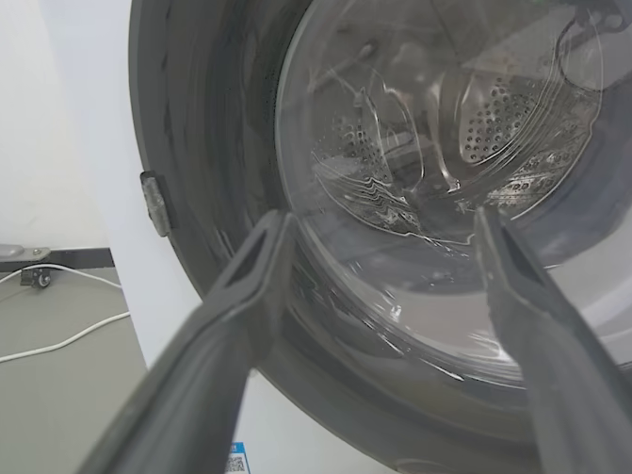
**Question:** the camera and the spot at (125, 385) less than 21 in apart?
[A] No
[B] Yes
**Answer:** [A] No

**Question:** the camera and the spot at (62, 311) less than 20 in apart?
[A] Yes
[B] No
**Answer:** [B] No

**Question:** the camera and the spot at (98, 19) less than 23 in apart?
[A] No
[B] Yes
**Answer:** [B] Yes

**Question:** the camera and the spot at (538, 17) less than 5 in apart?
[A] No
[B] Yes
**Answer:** [A] No

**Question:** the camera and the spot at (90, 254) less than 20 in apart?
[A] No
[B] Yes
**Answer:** [A] No

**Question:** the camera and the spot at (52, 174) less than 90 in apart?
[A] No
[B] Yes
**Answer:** [B] Yes

